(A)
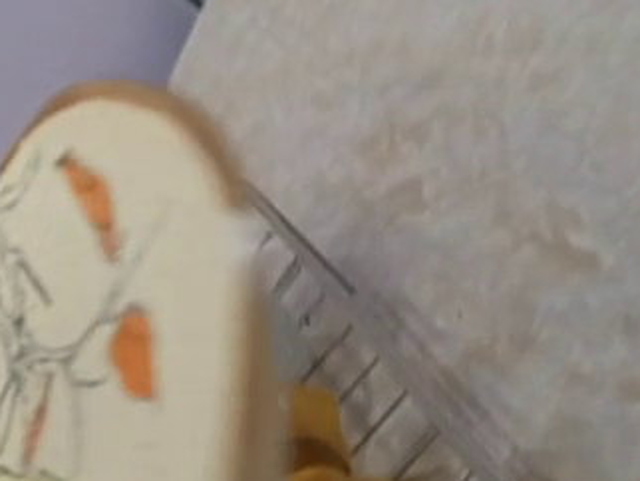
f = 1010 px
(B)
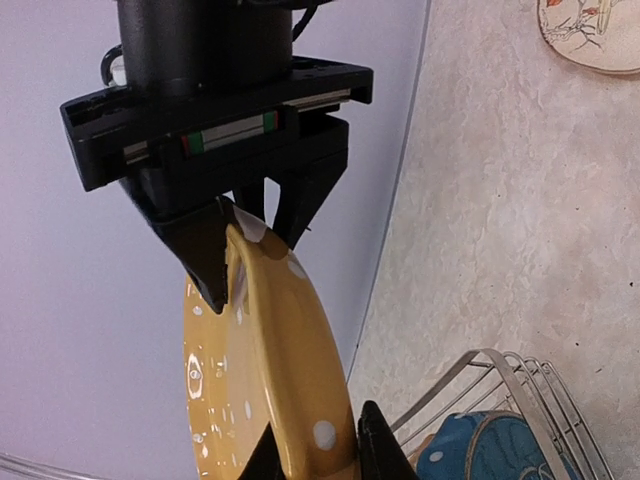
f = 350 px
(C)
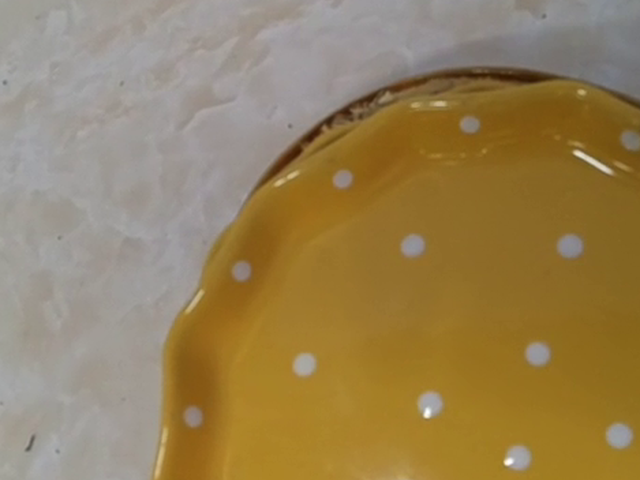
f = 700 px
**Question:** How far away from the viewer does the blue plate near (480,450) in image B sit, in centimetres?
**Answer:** 15.6 cm

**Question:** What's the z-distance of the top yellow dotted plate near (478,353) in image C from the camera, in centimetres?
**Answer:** 18.8 cm

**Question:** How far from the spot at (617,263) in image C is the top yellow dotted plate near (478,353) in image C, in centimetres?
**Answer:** 4.6 cm

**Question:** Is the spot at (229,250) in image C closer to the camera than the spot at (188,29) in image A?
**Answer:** yes

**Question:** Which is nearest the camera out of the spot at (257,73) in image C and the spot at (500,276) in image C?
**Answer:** the spot at (500,276) in image C

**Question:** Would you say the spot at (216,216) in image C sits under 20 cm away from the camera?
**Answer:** no

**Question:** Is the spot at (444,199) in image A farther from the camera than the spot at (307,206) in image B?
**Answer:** yes

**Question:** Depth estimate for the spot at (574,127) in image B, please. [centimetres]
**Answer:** 26.6 cm

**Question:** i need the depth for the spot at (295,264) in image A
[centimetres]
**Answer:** 60.8 cm

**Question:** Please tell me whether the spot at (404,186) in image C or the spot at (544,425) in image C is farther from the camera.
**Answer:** the spot at (404,186) in image C

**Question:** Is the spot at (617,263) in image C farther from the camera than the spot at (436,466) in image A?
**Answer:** no

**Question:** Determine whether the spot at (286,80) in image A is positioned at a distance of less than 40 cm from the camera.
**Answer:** no

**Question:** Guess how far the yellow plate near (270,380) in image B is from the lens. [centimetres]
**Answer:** 7.1 cm

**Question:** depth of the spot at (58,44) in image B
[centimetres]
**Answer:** 38.6 cm

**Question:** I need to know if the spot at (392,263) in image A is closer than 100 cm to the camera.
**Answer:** yes

